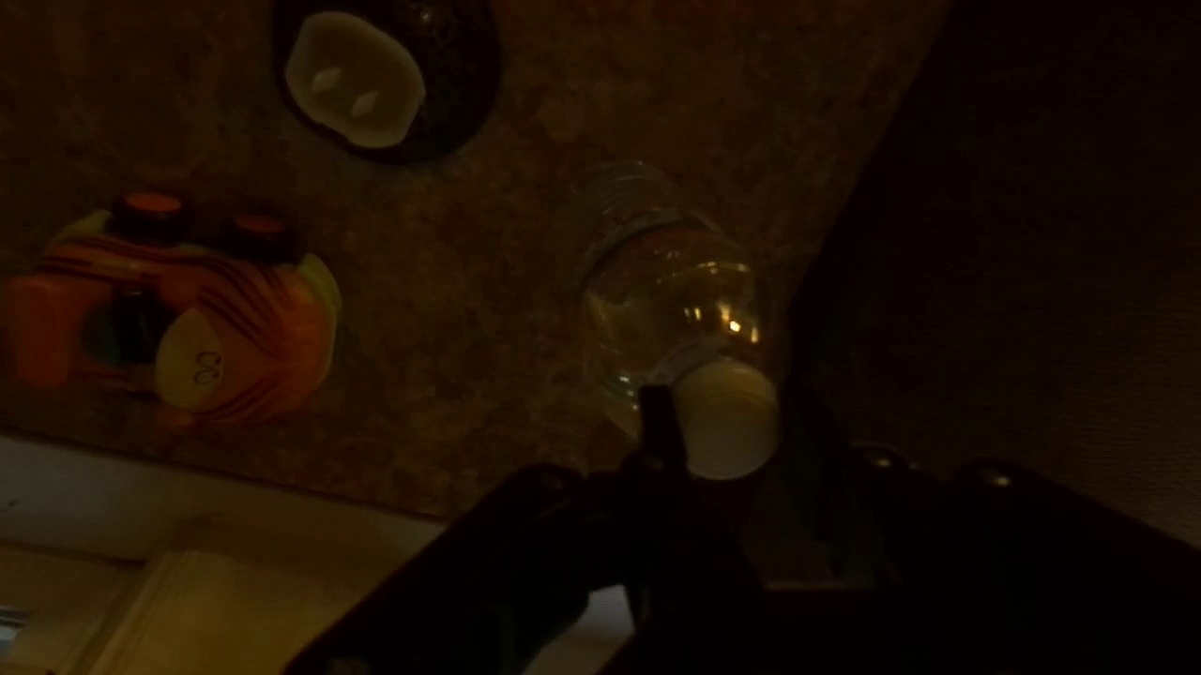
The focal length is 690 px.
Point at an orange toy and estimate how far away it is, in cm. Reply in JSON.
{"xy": [147, 312], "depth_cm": 27.9}
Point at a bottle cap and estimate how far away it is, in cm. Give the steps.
Position in the image: (727, 409)
Edge pixels: (716, 361), (742, 476)
Size in pixels = √((742 - 716)² + (476 - 361)²) = 118 px
Real size ≈ 2.9 cm
Distance = focal length · real size / size in pixels = 690 · 2.9 / 118 = 17.0 cm
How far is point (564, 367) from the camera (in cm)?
38.3
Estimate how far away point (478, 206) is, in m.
0.334
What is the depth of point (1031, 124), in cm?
27.7
